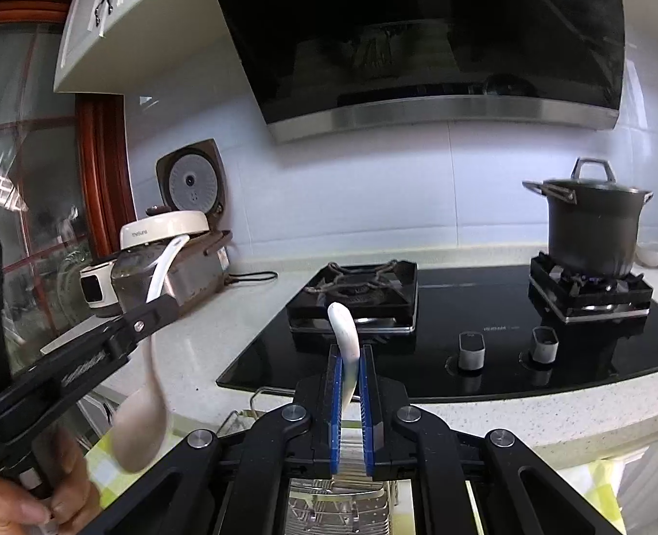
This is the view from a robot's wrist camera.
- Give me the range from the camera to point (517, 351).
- Roughly 34.0 centimeters
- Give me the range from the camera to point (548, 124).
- Roughly 56.8 centimeters
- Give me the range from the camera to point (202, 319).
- Roughly 64.5 centimeters
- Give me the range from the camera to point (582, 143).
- Roughly 54.7 centimeters
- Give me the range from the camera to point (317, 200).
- Roughly 82.5 centimeters
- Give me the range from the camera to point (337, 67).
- Roughly 54.4 centimeters
